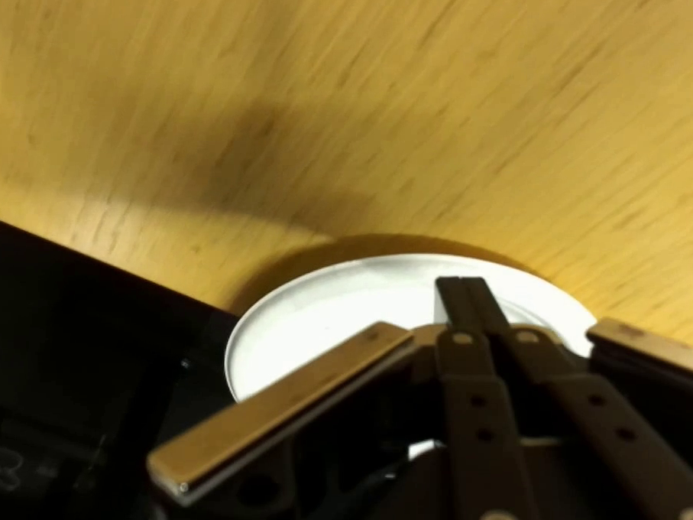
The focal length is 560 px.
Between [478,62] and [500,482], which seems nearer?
[500,482]

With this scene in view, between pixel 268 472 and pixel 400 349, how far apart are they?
43 mm

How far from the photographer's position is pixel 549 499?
3.20 inches

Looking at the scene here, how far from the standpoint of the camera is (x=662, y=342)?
0.118m

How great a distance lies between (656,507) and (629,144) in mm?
128

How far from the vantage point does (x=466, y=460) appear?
0.260 feet

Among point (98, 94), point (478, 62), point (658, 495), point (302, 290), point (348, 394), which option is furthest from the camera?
point (302, 290)

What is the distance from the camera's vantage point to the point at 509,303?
0.210 metres

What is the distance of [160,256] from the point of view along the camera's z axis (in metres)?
0.223

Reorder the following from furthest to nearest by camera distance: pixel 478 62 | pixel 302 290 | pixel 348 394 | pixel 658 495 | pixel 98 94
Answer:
pixel 302 290 > pixel 98 94 > pixel 478 62 > pixel 348 394 > pixel 658 495

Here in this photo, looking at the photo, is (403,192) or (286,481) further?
(403,192)

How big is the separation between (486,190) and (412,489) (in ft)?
0.404

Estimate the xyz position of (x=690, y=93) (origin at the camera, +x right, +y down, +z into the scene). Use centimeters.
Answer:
(9.7, -4.7, 15.5)

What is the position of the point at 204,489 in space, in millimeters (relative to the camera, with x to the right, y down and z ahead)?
(-21, 34, 84)

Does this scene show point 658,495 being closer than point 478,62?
Yes

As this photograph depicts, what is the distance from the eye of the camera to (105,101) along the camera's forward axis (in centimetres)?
17.8

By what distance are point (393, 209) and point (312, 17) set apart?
6.9 cm

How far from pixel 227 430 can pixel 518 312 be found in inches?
5.80

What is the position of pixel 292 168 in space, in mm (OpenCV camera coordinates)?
(-18, -30, 188)

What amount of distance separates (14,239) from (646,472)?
244 mm

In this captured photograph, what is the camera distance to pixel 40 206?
212mm

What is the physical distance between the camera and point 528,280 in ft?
0.652

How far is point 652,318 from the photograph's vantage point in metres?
0.219
